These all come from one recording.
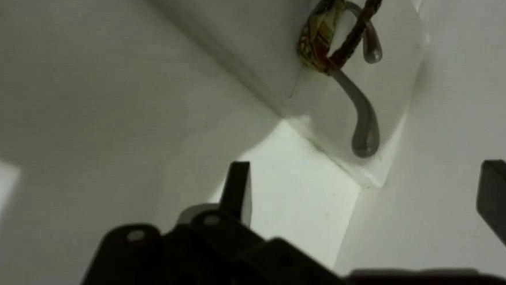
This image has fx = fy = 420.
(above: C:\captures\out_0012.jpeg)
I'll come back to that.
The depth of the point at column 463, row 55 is 30.4cm.
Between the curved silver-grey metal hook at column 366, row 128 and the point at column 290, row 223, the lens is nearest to the curved silver-grey metal hook at column 366, row 128.
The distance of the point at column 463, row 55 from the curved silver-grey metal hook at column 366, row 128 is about 18.0cm.
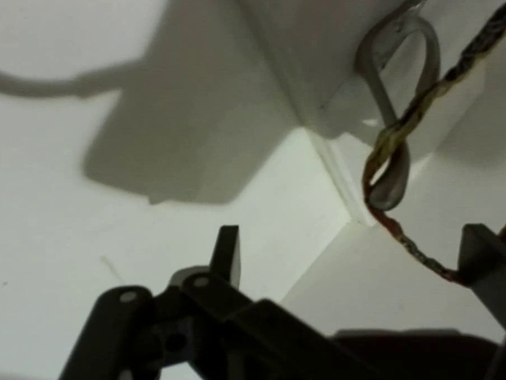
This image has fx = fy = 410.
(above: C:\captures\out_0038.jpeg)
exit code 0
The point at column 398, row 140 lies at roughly 15.3cm from the camera.
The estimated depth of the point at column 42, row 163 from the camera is 13.8cm.
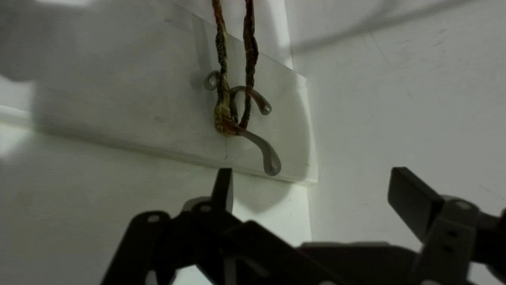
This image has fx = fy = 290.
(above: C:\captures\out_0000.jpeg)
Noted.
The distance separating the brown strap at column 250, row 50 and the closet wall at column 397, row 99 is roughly 14.4cm.
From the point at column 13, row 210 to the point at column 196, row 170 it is 11.6cm.
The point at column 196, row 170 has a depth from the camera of 23.7cm.
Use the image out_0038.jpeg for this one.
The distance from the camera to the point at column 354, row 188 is 24.5cm.
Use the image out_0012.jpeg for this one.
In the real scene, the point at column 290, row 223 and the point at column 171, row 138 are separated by 10.1cm, point to point.
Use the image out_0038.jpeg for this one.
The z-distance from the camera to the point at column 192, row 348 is 11.9cm.
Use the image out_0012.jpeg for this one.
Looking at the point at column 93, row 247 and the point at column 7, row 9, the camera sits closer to the point at column 7, row 9.
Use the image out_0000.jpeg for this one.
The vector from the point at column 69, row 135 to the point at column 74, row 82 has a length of 3.3cm.
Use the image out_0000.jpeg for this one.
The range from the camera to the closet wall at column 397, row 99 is 27.3cm.
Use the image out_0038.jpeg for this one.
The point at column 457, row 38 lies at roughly 23.2cm from the camera.
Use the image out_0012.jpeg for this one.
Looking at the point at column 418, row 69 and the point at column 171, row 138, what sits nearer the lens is the point at column 171, row 138.
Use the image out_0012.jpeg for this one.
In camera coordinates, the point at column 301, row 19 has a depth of 21.9cm.
